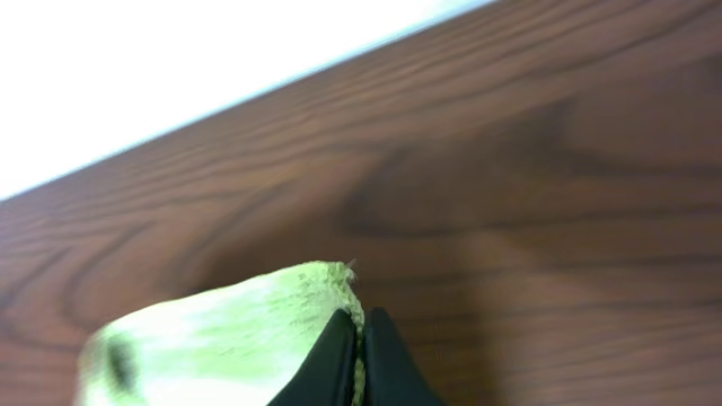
**Question:** Guess how far the point at column 535, row 134 is from the lens. Give it in centimetres. Round it. Answer in a sentence.
**Answer:** The distance between the camera and the point at column 535, row 134 comes out to 16 cm.

**Question:** What's the camera-distance offset of the point at column 70, row 365 beyond the point at column 521, row 292? Give it in centimetres. Round it. Answer in a sentence.
**Answer:** The depth gap between the point at column 521, row 292 and the farther point at column 70, row 365 is 10 cm.

**Question:** I'd like to know the distance between the point at column 698, row 287 and the point at column 521, row 292. Give it in centimetres. Round it. Answer in a sentence.
**Answer:** A string stretched from the point at column 698, row 287 to the point at column 521, row 292 would measure 6 cm.

**Question:** Work out whether the point at column 656, row 96 or the point at column 457, row 62 is the more distant one. Answer in a sentence.
**Answer:** Between the point at column 656, row 96 and the point at column 457, row 62, the more distant from the lens is the point at column 457, row 62.

**Question:** How far is the point at column 698, row 287 from me, looking through this camera? Give it in centimetres. Round it. Answer in a sentence.
**Answer:** Looking through the camera, the point at column 698, row 287 is about 13 cm away.

**Question:** How far apart are the point at column 478, row 300 and the point at column 457, row 62 in real space, point to point? Give it in centimetres. Round it. Answer in a sentence.
**Answer:** A straight line from the point at column 478, row 300 to the point at column 457, row 62 would be 12 cm long.

**Question:** Could you estimate how far the point at column 478, row 300 is from the camera? Give it in centimetres. Round it. Answer in a sentence.
**Answer:** The camera sees the point at column 478, row 300 at a depth of 16 cm.

